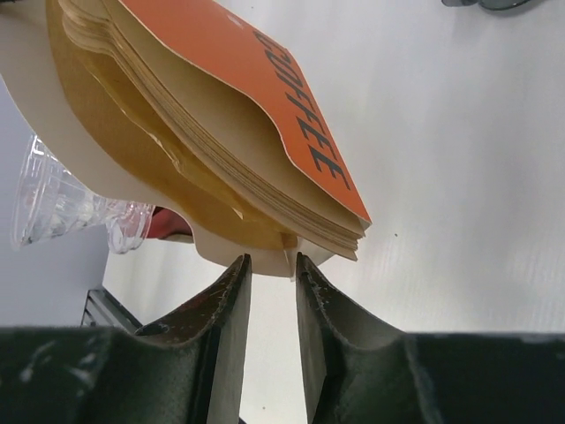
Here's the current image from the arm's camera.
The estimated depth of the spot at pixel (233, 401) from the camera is 9 centimeters.
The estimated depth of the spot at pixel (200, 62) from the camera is 11 centimeters.
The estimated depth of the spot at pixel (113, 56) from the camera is 11 centimeters.
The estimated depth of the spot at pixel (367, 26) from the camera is 31 centimeters.
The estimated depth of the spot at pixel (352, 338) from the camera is 7 centimeters.
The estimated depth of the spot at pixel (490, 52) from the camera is 23 centimeters.
